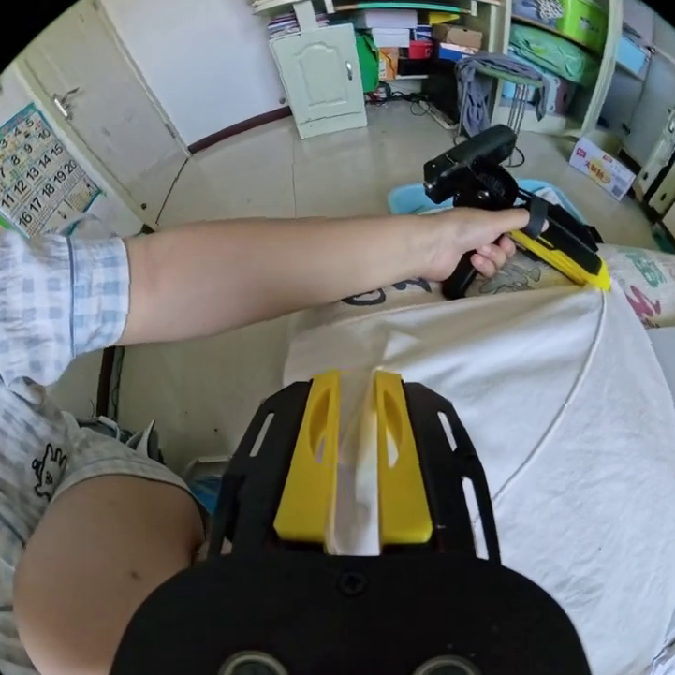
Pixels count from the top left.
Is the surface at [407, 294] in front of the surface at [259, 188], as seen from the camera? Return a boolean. True
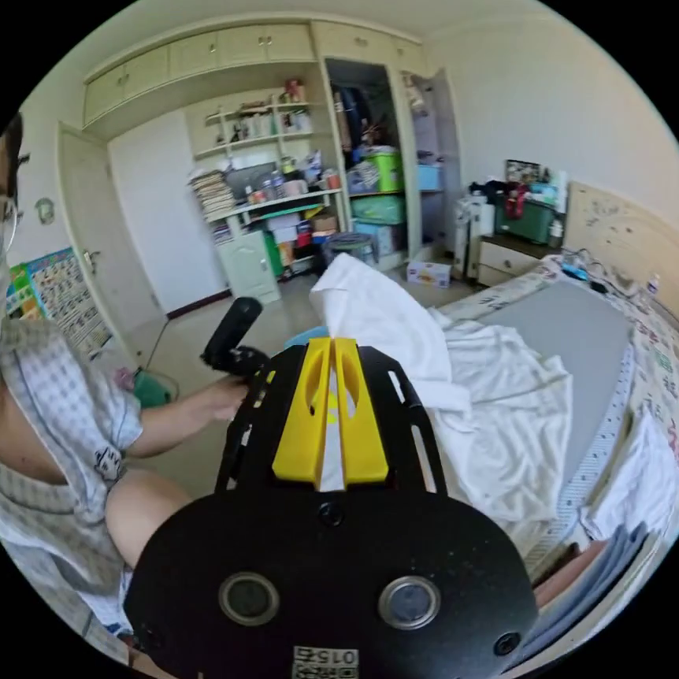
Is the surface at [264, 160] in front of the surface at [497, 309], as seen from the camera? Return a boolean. False
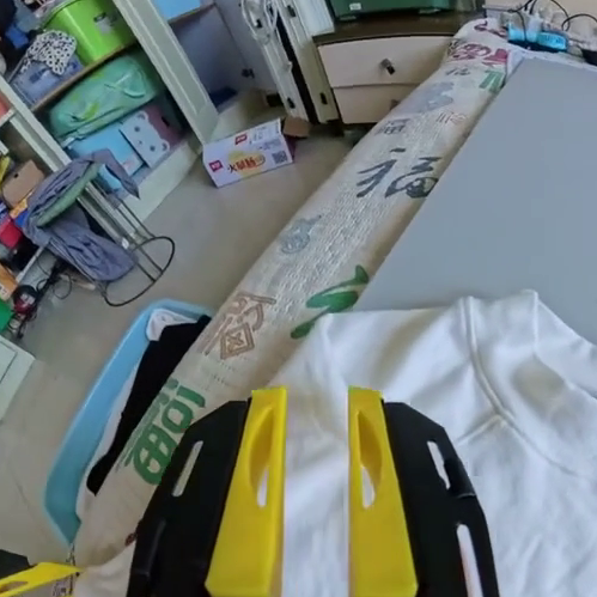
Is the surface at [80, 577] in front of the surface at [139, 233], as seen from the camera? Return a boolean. True
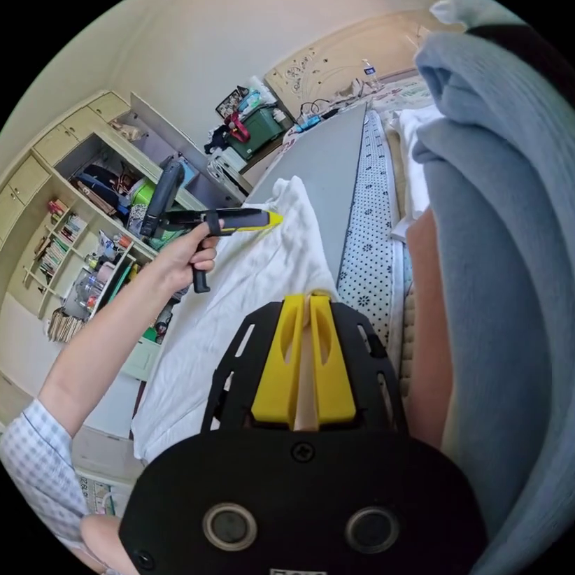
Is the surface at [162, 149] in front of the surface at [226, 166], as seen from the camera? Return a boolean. False
